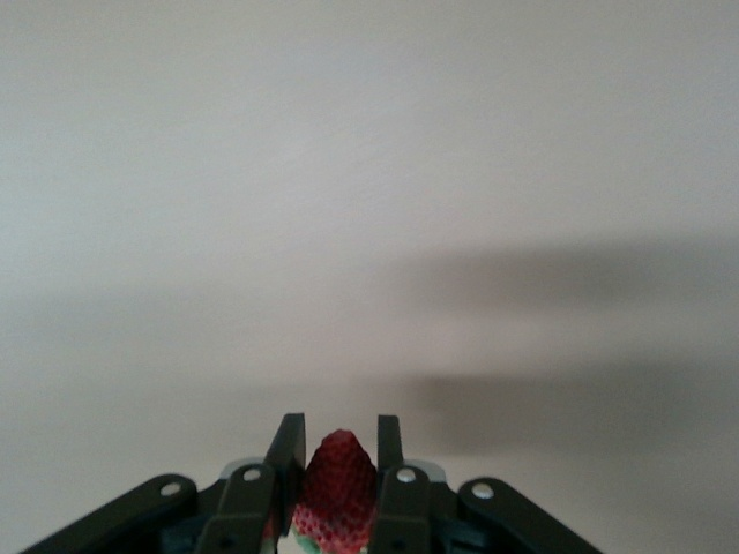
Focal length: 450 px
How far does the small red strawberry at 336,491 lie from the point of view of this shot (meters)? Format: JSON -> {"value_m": 0.138}
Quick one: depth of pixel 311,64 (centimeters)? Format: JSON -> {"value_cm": 21.1}
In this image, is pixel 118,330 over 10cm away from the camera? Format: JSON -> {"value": true}
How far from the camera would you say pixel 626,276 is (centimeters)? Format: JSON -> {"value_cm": 19.9}
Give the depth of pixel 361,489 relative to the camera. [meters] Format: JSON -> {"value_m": 0.140}
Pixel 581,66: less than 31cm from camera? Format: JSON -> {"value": true}
